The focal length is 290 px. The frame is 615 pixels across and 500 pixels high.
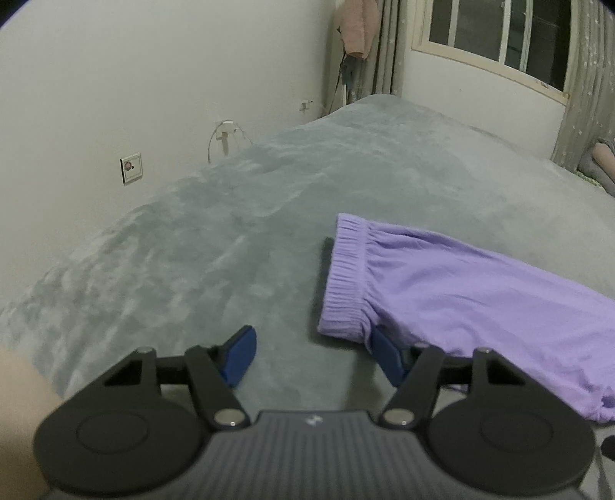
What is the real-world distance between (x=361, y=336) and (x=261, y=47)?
153.7 cm

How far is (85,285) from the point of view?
0.161 metres

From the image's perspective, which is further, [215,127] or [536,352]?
[215,127]

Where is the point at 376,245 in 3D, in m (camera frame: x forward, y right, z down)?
(0.214, 0.047, -0.015)

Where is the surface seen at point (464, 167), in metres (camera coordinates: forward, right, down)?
(0.487, 0.295, -0.191)

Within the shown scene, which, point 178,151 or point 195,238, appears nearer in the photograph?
point 195,238

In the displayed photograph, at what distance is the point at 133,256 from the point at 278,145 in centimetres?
29.4

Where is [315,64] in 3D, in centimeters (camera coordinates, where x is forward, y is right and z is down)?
(169.6, 0.8, -143.9)

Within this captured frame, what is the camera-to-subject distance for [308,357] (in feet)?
0.514

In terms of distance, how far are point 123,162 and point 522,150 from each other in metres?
1.500

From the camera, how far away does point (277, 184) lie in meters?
0.309

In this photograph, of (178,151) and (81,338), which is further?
(178,151)

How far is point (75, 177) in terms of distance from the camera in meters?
0.589

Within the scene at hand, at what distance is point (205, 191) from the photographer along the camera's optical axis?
27.8cm

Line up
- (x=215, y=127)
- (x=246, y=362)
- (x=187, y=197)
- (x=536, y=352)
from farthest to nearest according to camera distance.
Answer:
(x=215, y=127) → (x=187, y=197) → (x=536, y=352) → (x=246, y=362)

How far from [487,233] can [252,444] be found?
1.099ft

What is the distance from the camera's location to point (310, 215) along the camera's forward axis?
0.266 metres

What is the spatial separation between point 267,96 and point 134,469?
65.04 inches

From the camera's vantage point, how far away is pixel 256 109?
1.328m

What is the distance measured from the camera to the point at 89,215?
26.75 inches

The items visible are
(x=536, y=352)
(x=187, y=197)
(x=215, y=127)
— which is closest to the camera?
(x=536, y=352)

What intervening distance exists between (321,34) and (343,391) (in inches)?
88.82

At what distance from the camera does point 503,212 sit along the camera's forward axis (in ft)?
1.149
